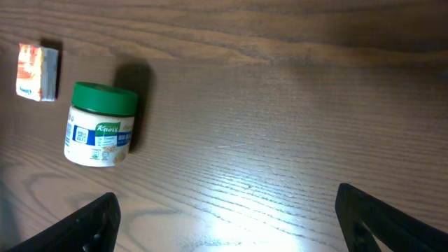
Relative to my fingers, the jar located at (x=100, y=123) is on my left.
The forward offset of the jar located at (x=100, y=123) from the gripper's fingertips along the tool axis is 5.4 inches.
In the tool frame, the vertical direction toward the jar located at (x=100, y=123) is down.
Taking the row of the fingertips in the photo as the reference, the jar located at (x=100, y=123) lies above it.
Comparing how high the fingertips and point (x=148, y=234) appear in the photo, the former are higher.
